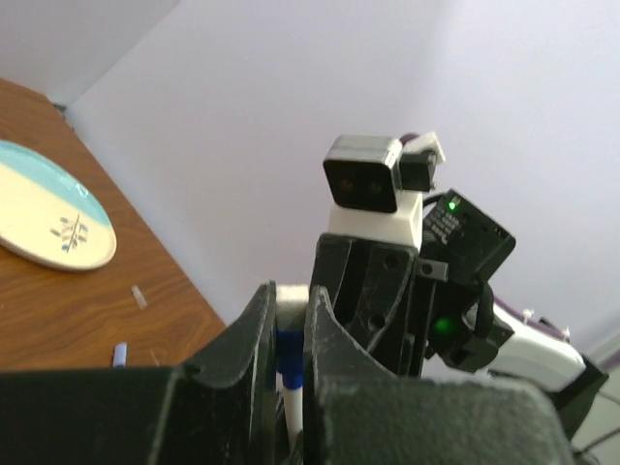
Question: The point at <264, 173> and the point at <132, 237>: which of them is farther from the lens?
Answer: The point at <264, 173>.

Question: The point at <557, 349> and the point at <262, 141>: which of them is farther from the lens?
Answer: The point at <262, 141>.

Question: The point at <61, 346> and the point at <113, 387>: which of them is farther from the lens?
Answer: The point at <61, 346>.

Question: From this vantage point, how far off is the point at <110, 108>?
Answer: ~0.772 metres.

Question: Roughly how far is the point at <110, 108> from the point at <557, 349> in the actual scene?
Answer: ~0.866 metres.

